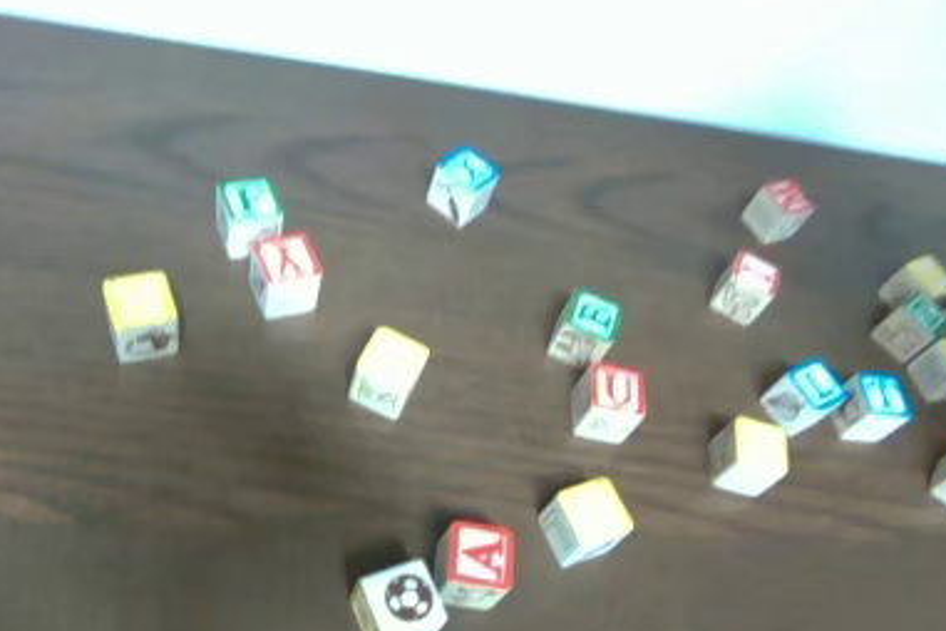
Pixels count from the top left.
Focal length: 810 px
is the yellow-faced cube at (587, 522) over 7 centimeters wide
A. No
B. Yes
A
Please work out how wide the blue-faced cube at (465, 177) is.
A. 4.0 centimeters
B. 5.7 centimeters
A
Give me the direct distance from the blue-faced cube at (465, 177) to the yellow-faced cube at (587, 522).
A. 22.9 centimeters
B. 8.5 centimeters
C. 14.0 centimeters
A
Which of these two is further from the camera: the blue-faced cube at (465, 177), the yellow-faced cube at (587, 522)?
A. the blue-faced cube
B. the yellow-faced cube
A
